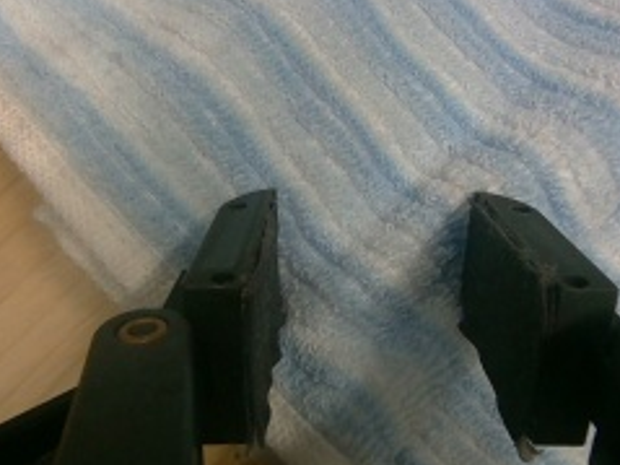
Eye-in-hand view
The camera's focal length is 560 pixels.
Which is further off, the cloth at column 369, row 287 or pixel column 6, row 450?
the cloth at column 369, row 287
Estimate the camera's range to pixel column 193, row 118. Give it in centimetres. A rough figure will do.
10 centimetres
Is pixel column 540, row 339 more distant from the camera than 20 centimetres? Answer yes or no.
no
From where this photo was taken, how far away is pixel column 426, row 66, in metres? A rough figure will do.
0.11 metres
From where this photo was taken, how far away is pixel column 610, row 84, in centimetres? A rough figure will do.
11 centimetres
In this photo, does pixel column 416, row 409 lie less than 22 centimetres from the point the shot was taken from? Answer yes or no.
yes
